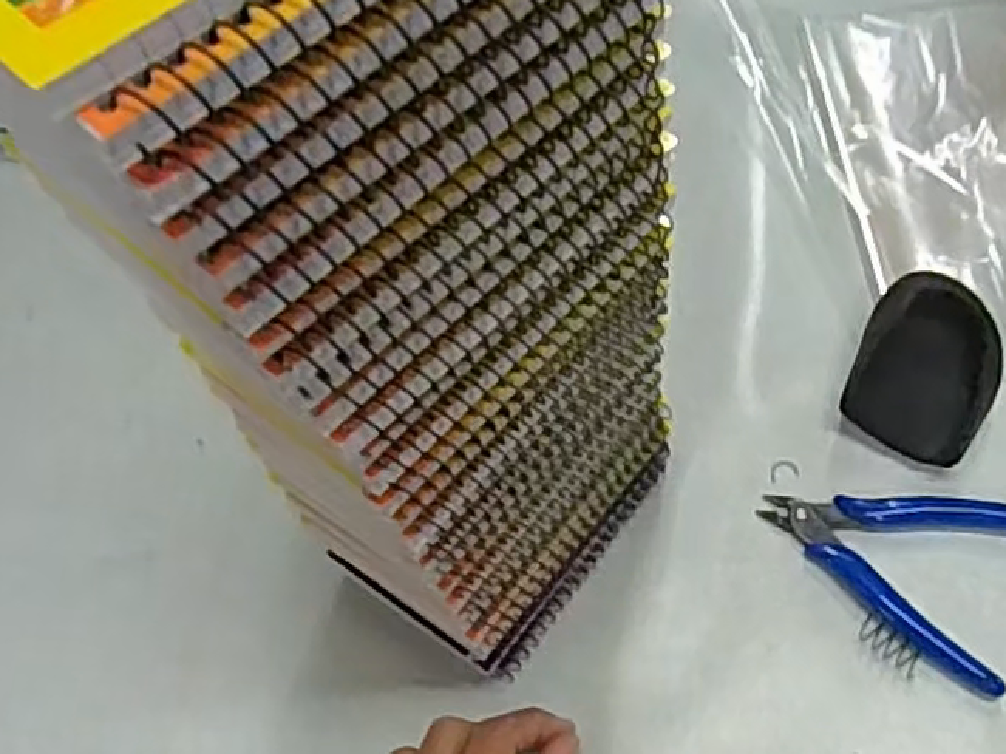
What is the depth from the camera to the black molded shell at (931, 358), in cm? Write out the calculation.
Edges: (963, 283), (891, 454)
Physical size across the view ≈ 8.6 cm
Size in pixels = √((963 − 891)² + (454 − 283)²) = 186 px
Focal length ≈ 990 px
Depth = focal length × physical size / size in pixels = 990 × 8.6 / 186 = 45.8 cm
